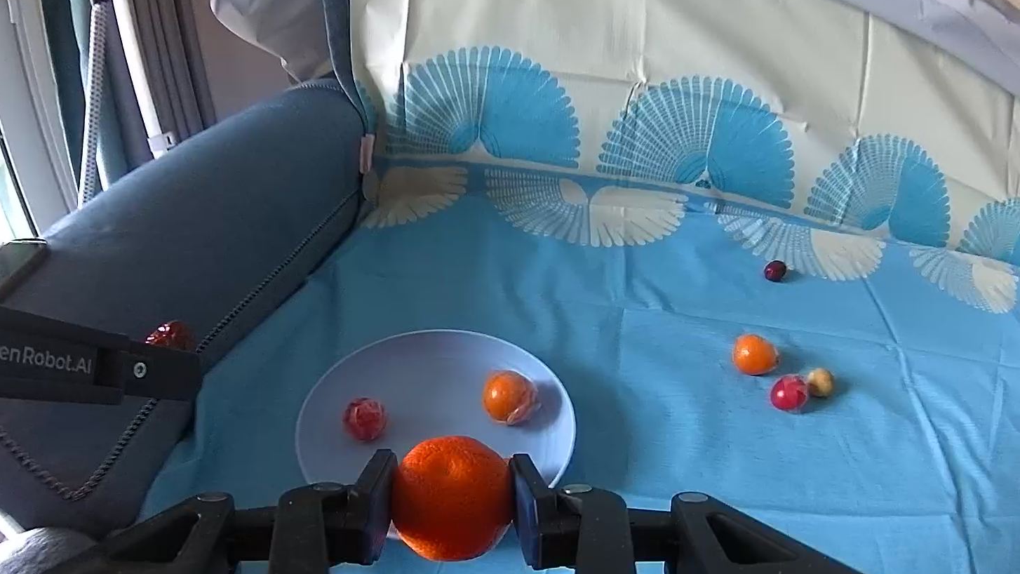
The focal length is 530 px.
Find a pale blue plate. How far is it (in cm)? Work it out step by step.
Position in the image: (429, 376)
Opposite edges: (303, 405), (573, 408)
Size in pixels = √((573 - 303)² + (408 - 405)²) = 270 px
Physical size ≈ 20.0 cm
Depth = focal length · physical size / size in pixels = 530 · 20.0 / 270 = 39.3 cm
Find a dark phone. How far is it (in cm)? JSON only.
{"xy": [16, 259], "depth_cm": 30.4}
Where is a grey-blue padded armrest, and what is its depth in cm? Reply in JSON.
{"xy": [222, 224], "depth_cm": 45.2}
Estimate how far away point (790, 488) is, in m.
0.316
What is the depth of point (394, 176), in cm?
71.2
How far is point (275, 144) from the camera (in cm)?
54.6
